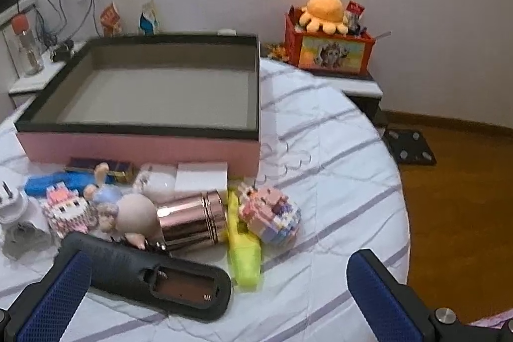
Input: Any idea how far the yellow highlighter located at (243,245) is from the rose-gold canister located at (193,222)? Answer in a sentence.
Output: The direct distance between the yellow highlighter located at (243,245) and the rose-gold canister located at (193,222) works out to 4.6 cm.
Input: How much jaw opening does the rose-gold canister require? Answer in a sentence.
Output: The width of the rose-gold canister is 5.2 cm.
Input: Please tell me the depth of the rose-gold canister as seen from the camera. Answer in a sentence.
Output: Along the camera's viewing axis, the rose-gold canister is 23.8 cm out.
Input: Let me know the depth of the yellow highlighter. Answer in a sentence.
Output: The camera sees the yellow highlighter at a depth of 24.6 cm.
